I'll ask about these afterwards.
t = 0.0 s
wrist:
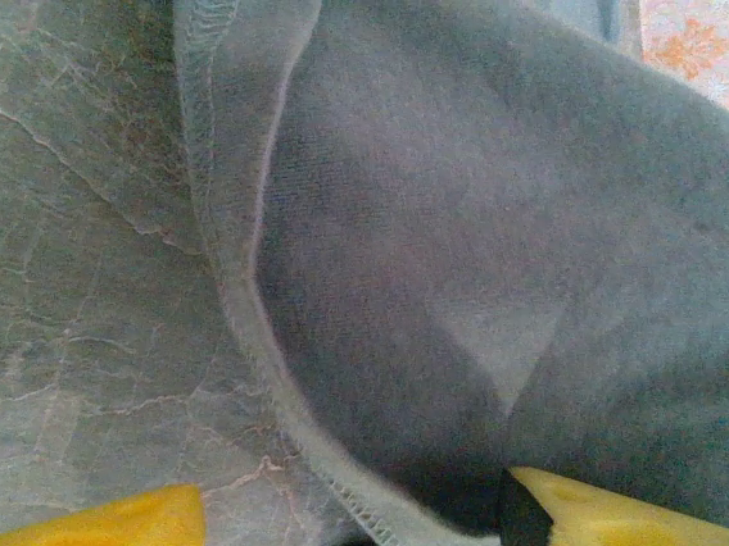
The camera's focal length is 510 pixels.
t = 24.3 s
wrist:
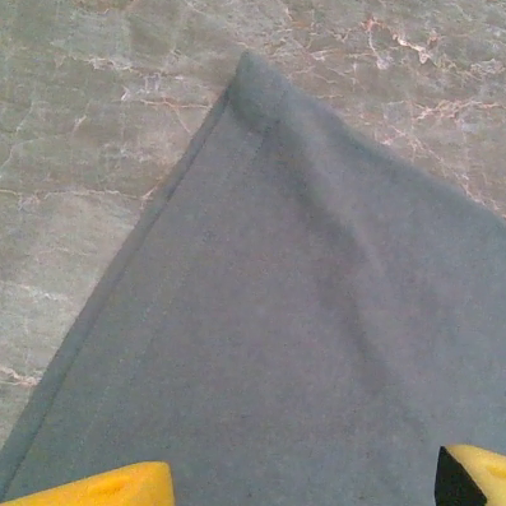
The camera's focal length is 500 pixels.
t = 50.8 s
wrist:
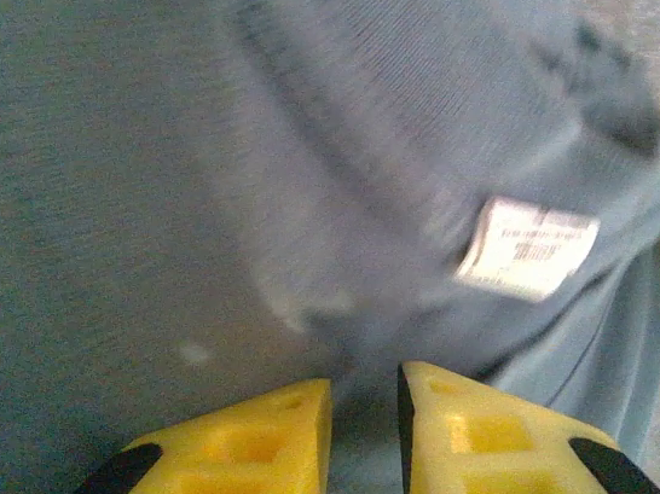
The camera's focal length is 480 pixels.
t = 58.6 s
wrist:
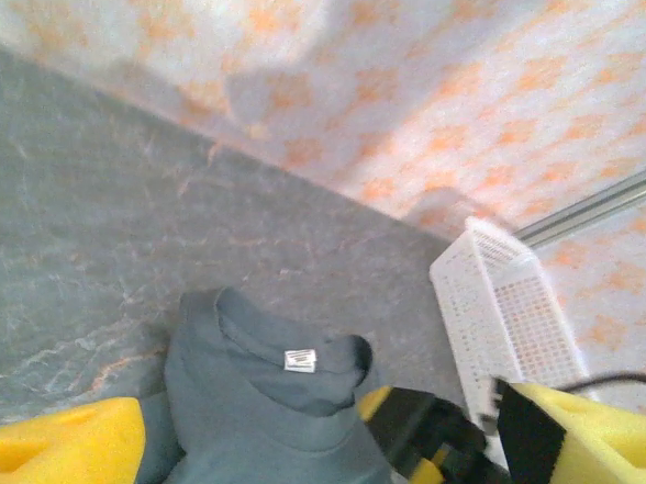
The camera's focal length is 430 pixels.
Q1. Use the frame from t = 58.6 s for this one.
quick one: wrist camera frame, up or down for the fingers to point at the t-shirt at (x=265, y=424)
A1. Down.

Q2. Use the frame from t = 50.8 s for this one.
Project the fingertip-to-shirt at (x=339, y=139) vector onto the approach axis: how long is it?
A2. Approximately 25 mm.

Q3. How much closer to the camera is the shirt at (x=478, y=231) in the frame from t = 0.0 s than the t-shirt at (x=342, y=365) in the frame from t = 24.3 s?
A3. 117 mm.

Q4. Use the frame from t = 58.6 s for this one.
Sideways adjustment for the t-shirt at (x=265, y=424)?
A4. 40 mm to the left.

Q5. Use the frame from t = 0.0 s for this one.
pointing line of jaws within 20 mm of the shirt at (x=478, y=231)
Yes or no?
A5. No.

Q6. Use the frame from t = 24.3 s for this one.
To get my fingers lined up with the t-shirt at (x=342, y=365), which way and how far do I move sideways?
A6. 17 mm to the right.

